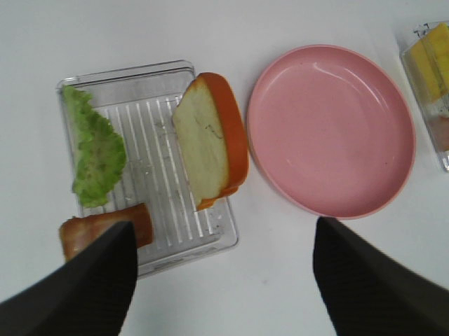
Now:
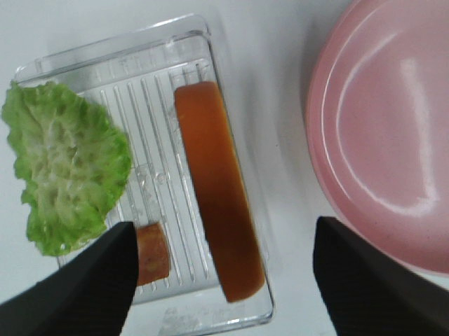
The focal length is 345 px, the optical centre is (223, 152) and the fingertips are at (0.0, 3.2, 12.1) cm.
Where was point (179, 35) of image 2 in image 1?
[175, 69]
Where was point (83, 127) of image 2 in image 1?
[94, 129]
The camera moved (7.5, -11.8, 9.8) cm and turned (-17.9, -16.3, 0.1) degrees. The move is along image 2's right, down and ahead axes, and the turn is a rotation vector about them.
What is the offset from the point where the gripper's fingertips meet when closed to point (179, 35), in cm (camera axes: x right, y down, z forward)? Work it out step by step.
Same point in image 1: (175, 69)
Lens distortion: small
Without the rotation = (175, 69) rotated by (17.9, 16.3, -0.1) degrees = (275, -60)
Disparity in x = 275 - 179 = 96 px
Pixels from centre = 275 - 223 = 52 px
Depth = (focal length * move right - pixels from centre * move ahead) / disparity = (345 * 7.5 - 52 * 9.8) / 96 = (2587.5 - 509.6) / 96 = 2077.9 / 96 = 21.6 cm
Right of the camera = (x - centre x) * depth / focal length = (179 - 223) * 21.6 / 345 = -2.8 cm
Down from the camera = (y - centre y) * depth / focal length = (35 - 152) * 21.6 / 345 = -7.3 cm
From the fingertips = (right, down, depth) - fingertips = (-2.8, -7.3, 21.6) - (0.0, 3.2, 12.1) = (-2.8, -10.5, 9.5) cm
If I closed now, would that point be between the fingertips? no
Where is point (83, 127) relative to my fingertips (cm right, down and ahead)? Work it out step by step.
Same point in image 1: (94, 129)
Lens distortion: small
Without the rotation = (94, 129) rotated by (17.9, 16.3, -0.1) degrees = (193, 19)
Disparity in x = 193 - 83 = 110 px
Pixels from centre = 193 - 223 = -30 px
Depth = (focal length * move right - pixels from centre * move ahead) / disparity = (345 * 7.5 - (-30) * 9.8) / 110 = (2587.5 - (-294)) / 110 = 2881.5 / 110 = 26.2 cm
Right of the camera = (x - centre x) * depth / focal length = (83 - 223) * 26.2 / 345 = -10.6 cm
Down from the camera = (y - centre y) * depth / focal length = (127 - 152) * 26.2 / 345 = -1.9 cm
From the fingertips = (right, down, depth) - fingertips = (-10.6, -1.9, 26.2) - (0.0, 3.2, 12.1) = (-10.6, -5.1, 14.1) cm
If I closed now, would that point be between the fingertips? no
